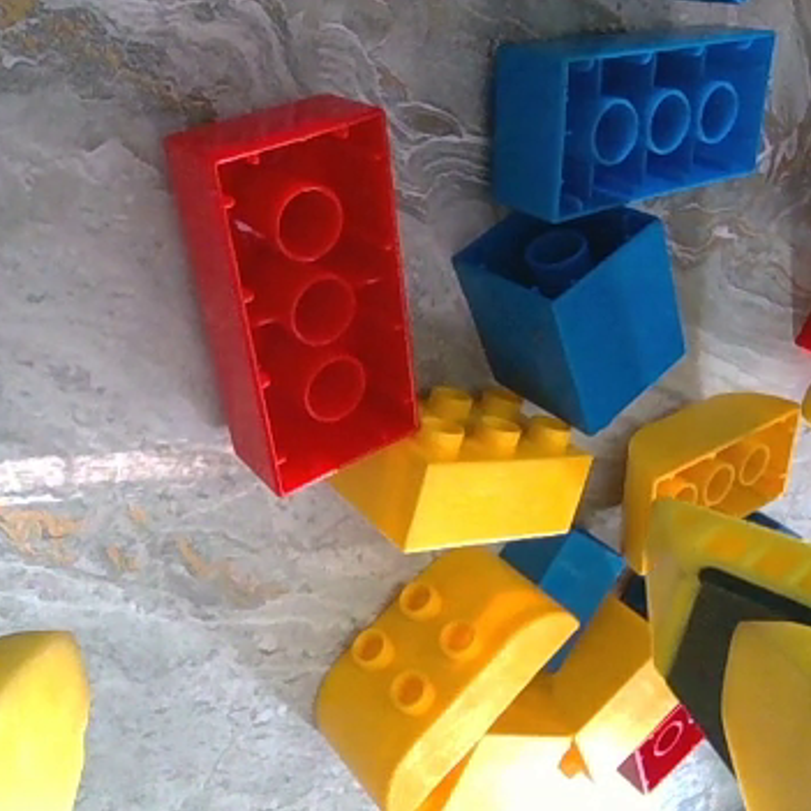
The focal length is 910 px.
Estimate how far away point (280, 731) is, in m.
0.220
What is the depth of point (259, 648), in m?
0.206
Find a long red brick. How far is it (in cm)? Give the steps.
Position in the image: (310, 292)
Edges: (268, 110), (351, 463)
Apparent size = √((351 − 268)² + (463 − 110)²) = 363 px
True size ≈ 6.6 cm
Distance from the camera = focal length × true size ÷ apparent size = 910 × 6.6 ÷ 363 = 16.5 cm
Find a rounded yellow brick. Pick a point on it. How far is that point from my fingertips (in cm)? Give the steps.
Where the fingertips would meet: at (400, 677), depth ≈ 9.3 cm
Rounded yellow brick: at (435, 668), depth ≈ 20.6 cm
Forward = object depth − fingertip depth = 20.6 − 9.3 = 11.3 cm
Right of the fingertips ≈ 1.0 cm
Down from the fingertips ≈ 4.1 cm
Straight-line distance = √(forward² + right² + down²) = √(11.3² + 1.0² + 4.1²) = 12.1 cm
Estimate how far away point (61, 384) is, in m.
0.157
